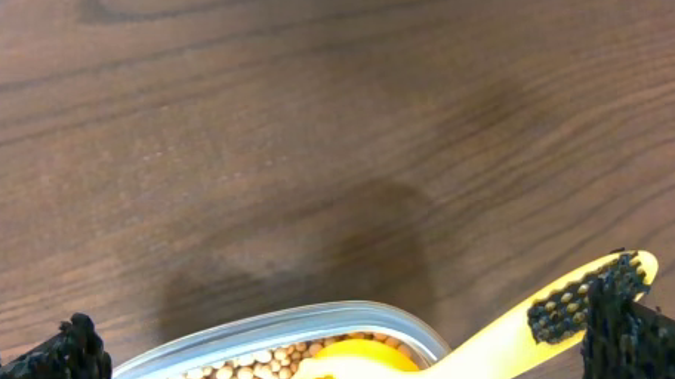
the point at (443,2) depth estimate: 266 millimetres
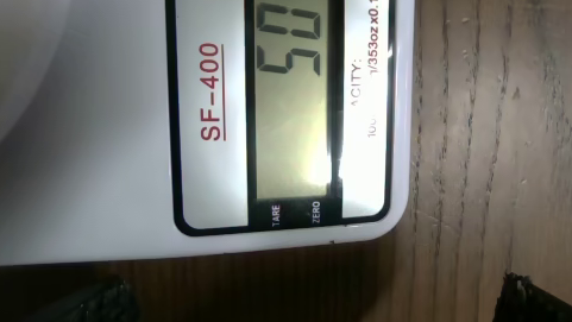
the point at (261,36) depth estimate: 93 millimetres
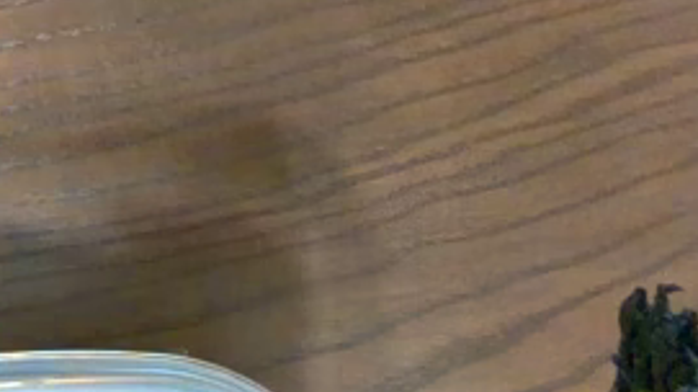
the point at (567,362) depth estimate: 267 millimetres
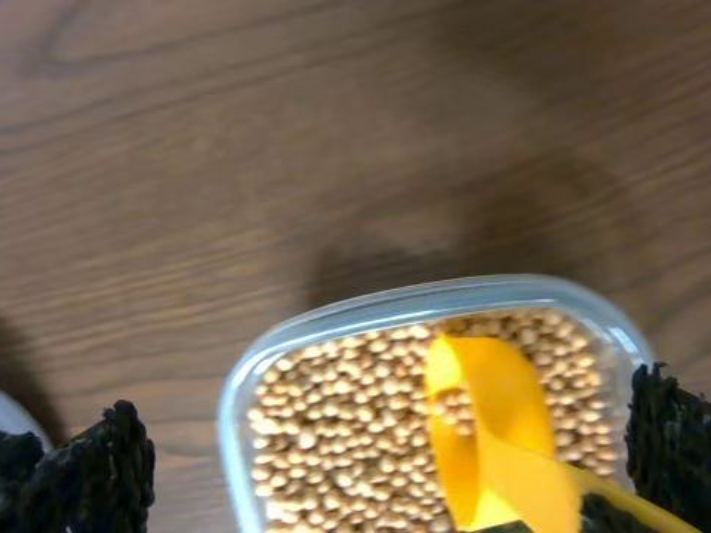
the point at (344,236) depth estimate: 247 millimetres
